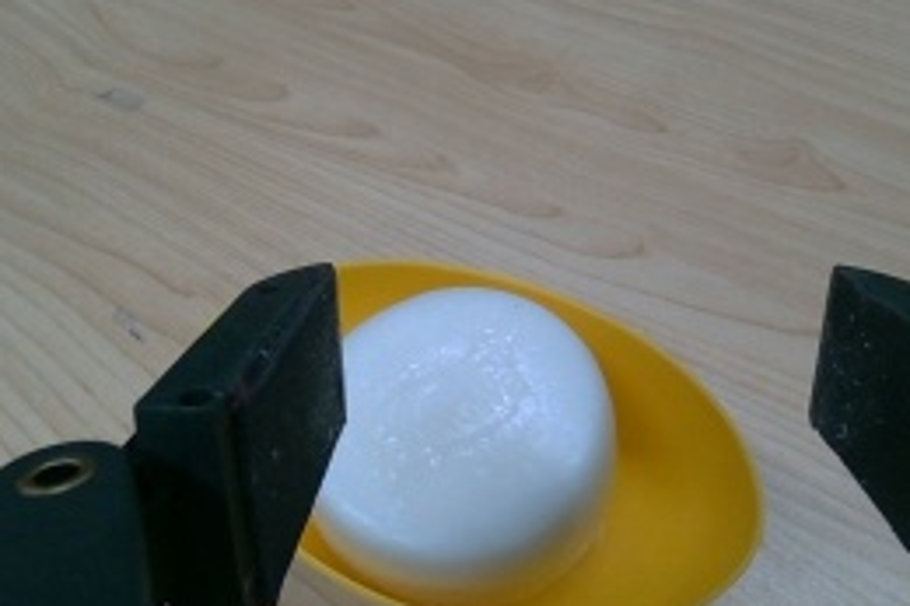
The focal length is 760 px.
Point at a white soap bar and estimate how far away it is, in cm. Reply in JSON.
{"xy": [474, 460], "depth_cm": 14.4}
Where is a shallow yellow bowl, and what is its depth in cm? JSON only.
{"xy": [670, 555], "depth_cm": 15.2}
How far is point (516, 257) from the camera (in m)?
0.26
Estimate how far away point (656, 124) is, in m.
0.29
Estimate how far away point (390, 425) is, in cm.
15.0
